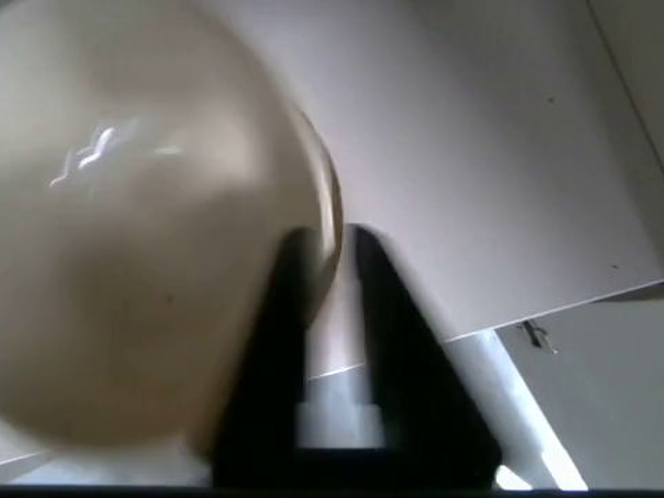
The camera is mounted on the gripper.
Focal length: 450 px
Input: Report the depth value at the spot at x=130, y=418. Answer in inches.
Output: 6.2in
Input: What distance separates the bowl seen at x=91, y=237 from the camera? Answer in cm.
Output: 17.0cm
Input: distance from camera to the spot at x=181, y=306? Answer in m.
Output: 0.177m
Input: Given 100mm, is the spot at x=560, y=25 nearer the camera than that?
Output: No
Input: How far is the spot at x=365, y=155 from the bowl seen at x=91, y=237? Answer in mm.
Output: 122mm
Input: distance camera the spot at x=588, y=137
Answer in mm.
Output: 200mm
